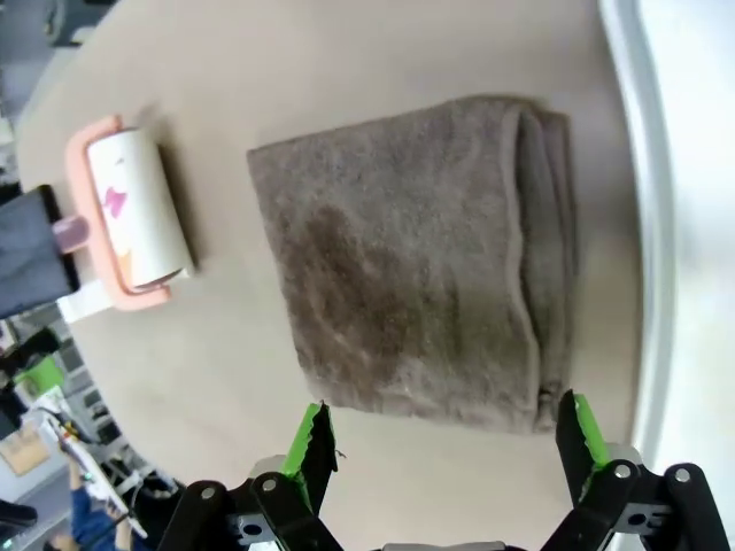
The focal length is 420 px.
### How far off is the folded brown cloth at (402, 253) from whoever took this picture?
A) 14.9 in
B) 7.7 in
B

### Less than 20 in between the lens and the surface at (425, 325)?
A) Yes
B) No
A

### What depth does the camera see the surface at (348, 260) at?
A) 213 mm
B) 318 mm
A

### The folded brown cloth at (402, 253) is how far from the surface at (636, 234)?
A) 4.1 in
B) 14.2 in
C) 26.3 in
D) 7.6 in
A

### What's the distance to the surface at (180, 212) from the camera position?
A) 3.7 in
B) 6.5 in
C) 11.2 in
C

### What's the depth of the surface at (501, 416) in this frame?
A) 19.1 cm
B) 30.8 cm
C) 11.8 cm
A

